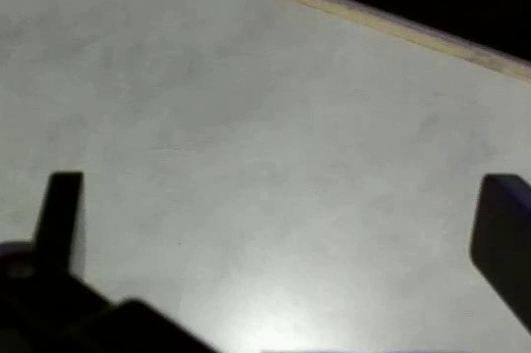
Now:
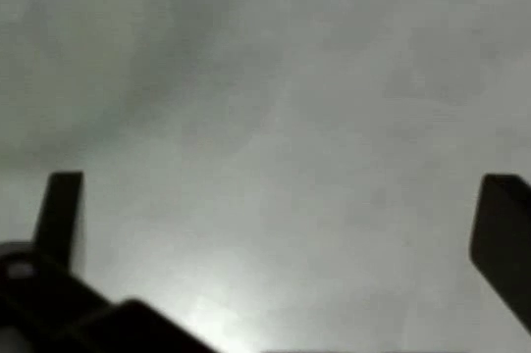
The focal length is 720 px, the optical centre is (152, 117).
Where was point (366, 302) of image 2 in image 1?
[155, 277]
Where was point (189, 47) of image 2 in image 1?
[33, 115]
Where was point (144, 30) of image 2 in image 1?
[5, 105]
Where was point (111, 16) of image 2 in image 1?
out of view
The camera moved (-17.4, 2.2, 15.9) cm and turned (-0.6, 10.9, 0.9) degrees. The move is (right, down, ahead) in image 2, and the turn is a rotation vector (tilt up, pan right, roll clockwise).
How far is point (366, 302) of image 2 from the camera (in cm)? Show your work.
In image 1: (155, 277)
Lens distortion: small
Corrected for the turn = (155, 277) rotated by (0.6, -10.9, -0.9) degrees = (19, 273)
Parallax in x = 19 - 366 = -347 px
Pixels from centre = 19 - 152 = -133 px
Depth = (focal length × move right - pixels from centre × move ahead) / parallax = (720 × (-17.4) - (-133) × 15.9) / (-347) = (-12528 - (-2114.7)) / (-347) = -10413.3 / (-347) = 30.0 cm
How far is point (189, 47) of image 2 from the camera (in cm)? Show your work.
In image 1: (33, 115)
Lens distortion: small
Corrected for the turn = (33, 115) rotated by (0.6, -10.9, -0.9) degrees = (-114, 110)
Parallax in x = -114 - 189 = -303 px
Pixels from centre = -114 - 152 = -266 px
Depth = (focal length × move right - pixels from centre × move ahead) / parallax = (720 × (-17.4) - (-266) × 15.9) / (-303) = (-12528 - (-4229.4)) / (-303) = -8298.6 / (-303) = 27.4 cm
